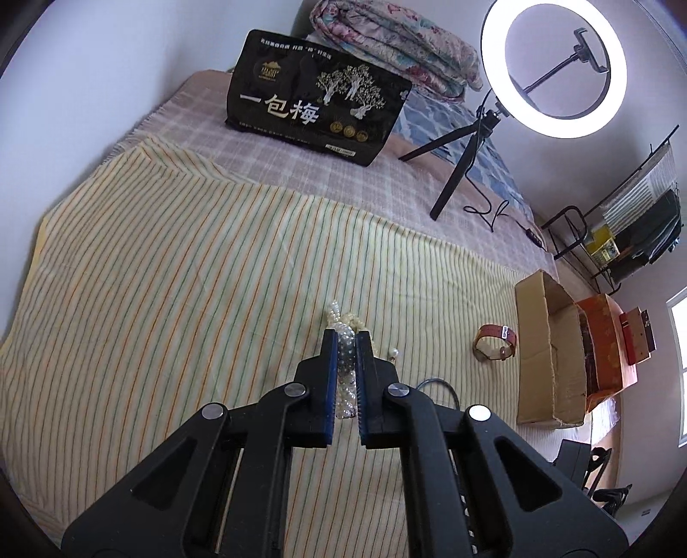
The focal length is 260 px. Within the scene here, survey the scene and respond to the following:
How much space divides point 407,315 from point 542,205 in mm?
2259

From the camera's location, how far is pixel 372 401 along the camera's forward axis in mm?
78

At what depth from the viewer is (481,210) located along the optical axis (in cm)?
49.6

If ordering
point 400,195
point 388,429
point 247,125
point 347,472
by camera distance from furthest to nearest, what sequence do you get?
point 400,195 → point 247,125 → point 347,472 → point 388,429

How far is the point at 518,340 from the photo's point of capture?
346 millimetres

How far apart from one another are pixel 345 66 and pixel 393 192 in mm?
200

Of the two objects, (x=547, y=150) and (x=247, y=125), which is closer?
(x=247, y=125)

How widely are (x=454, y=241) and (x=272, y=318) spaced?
295 millimetres

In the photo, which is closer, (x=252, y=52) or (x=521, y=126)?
(x=252, y=52)

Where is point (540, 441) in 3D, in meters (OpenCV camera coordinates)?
(0.318, 0.276, 0.271)

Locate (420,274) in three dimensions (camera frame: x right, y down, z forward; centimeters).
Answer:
(9.4, 0.4, 31.7)

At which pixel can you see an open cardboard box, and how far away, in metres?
[549, 351], 0.274 metres

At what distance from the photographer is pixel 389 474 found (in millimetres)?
187

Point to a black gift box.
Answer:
[313,94]

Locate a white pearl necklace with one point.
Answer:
[345,368]

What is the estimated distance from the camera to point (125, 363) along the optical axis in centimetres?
14.3

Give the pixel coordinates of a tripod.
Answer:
(554, 69)

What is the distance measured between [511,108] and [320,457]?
47.9 centimetres

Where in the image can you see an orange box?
[606, 343]

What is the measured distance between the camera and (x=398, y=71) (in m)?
0.825

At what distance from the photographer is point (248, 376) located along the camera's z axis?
18.6cm

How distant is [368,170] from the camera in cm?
39.0
